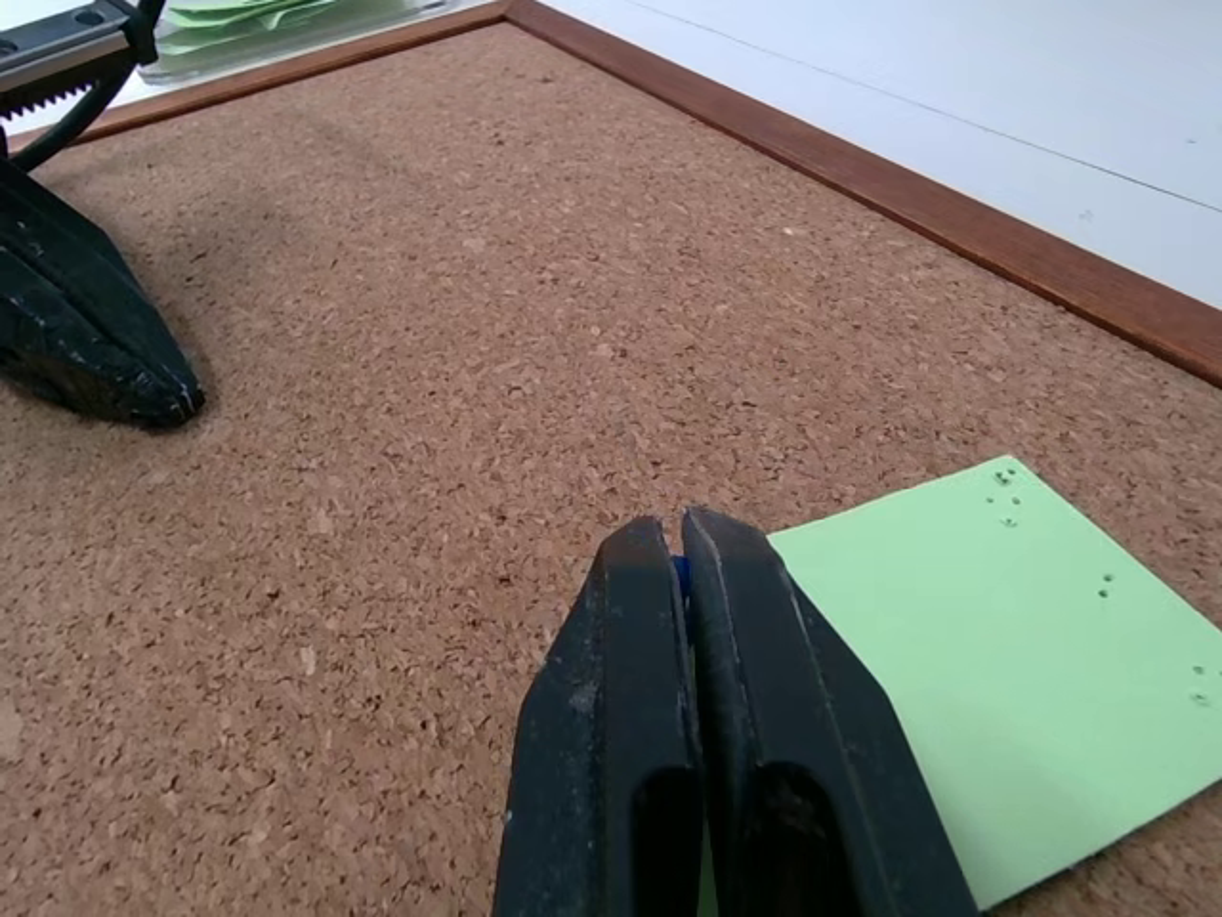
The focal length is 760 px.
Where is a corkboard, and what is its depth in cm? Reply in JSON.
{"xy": [493, 310], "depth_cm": 15.9}
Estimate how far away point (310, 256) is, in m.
0.18
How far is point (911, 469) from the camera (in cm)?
12.2
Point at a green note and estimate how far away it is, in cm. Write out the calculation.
Location: (1051, 679)
Opposite edges: (936, 482), (1133, 827)
Span in the image = √((1133 - 936)² + (827 - 482)²) = 397 px
True span ≈ 5.1 cm
Depth = focal length × true span / span in the image = 760 × 5.1 / 397 = 9.8 cm
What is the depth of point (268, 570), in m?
0.12
